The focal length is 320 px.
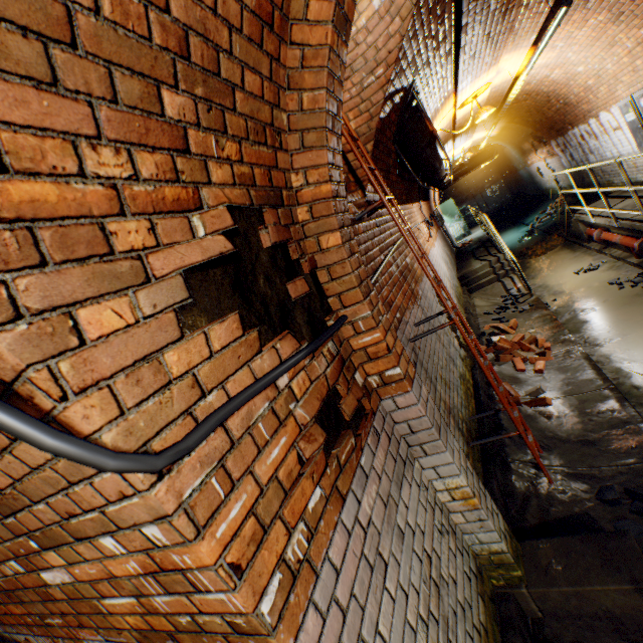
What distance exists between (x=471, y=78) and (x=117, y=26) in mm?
7061

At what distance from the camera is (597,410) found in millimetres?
3738

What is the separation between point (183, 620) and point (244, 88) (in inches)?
77.8

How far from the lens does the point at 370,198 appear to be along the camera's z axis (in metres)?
3.47

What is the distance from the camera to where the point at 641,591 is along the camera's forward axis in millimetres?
1825

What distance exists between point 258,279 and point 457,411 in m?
2.90

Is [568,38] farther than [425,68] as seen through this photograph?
Yes

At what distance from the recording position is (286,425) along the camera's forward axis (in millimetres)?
1268

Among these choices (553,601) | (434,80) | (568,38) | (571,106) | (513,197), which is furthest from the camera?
(513,197)

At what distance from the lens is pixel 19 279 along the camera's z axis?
65 centimetres

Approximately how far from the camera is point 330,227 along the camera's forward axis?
179 centimetres

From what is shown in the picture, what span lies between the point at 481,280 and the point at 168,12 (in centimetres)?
970

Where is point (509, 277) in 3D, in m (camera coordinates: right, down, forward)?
(5.04, -1.17, 8.59)

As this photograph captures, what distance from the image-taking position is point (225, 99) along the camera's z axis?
1.24m

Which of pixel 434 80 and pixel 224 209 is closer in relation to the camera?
pixel 224 209

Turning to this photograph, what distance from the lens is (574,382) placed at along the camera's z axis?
434cm

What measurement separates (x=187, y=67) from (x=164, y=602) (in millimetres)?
1751

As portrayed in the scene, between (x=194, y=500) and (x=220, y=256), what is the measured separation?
74cm

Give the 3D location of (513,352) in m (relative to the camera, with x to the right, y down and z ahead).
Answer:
(3.28, 0.52, 5.48)

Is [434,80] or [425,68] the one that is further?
[434,80]

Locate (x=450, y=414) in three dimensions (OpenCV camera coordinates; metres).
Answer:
(1.27, 0.92, 3.17)

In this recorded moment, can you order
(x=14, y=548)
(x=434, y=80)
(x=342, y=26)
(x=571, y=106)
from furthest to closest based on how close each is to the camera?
(x=571, y=106) → (x=434, y=80) → (x=342, y=26) → (x=14, y=548)

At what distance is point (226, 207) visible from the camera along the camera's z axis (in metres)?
1.18
